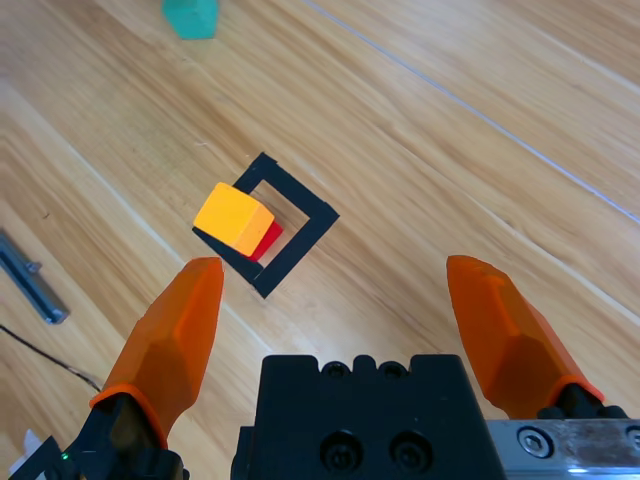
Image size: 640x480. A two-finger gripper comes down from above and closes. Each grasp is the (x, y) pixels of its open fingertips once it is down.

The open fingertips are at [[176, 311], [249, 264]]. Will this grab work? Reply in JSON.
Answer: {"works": false, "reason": "finger_hits_object"}

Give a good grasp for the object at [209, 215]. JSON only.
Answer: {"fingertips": [[208, 252], [266, 191]]}

